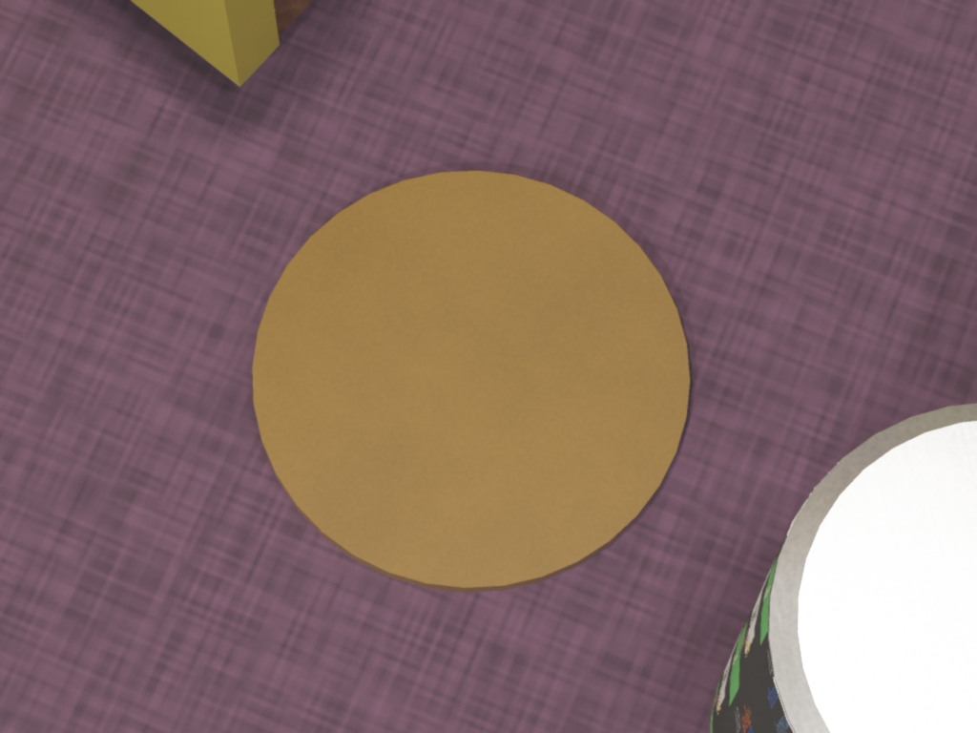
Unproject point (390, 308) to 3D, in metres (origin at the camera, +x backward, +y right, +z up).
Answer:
(-0.543, -0.019, 0.011)

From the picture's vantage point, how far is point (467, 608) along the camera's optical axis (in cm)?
52.8

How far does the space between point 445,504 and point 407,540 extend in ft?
0.033

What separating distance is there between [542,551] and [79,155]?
0.412 feet

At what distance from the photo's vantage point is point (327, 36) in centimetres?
56.5

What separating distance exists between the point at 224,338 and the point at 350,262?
2.9 cm

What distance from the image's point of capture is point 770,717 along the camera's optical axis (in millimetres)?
430

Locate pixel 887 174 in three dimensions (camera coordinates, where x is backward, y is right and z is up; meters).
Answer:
(-0.557, 0.081, 0.039)

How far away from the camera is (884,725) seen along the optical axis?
411 millimetres

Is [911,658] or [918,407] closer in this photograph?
[911,658]

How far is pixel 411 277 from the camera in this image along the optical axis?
545 mm

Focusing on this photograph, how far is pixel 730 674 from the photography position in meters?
0.483

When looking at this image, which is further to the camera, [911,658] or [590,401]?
[590,401]

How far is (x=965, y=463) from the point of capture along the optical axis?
0.424 m

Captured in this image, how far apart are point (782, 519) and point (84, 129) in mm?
162

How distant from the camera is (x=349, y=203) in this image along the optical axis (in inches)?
21.80

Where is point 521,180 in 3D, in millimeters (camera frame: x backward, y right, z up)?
(-551, 7, 37)

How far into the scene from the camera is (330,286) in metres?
0.544

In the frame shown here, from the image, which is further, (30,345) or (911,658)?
(30,345)

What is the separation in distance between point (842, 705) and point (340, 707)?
0.138 m

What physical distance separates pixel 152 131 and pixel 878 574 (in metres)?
0.206
